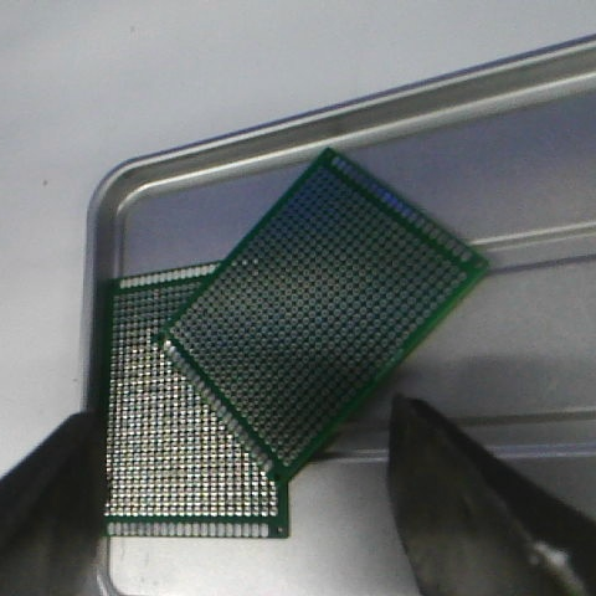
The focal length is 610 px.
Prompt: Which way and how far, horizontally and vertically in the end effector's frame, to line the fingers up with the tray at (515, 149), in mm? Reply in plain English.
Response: The alignment correction needed for the tray at (515, 149) in gripper coordinates is 72 mm right and 46 mm up.

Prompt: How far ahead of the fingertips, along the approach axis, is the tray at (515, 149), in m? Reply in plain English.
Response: To be level with the tray at (515, 149), the gripper must still advance 0.071 m.

